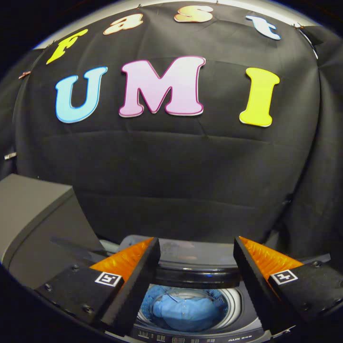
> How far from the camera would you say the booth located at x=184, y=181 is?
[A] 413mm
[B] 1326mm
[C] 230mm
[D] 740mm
[D] 740mm
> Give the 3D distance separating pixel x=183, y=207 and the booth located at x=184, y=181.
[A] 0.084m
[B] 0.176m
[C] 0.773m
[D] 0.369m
[B] 0.176m
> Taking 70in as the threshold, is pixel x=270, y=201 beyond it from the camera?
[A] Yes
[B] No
[B] No
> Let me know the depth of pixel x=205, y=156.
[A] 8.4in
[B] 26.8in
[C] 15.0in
[B] 26.8in
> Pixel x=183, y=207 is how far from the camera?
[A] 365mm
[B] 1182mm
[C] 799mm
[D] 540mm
[C] 799mm
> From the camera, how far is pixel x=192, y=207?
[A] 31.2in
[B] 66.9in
[A] 31.2in
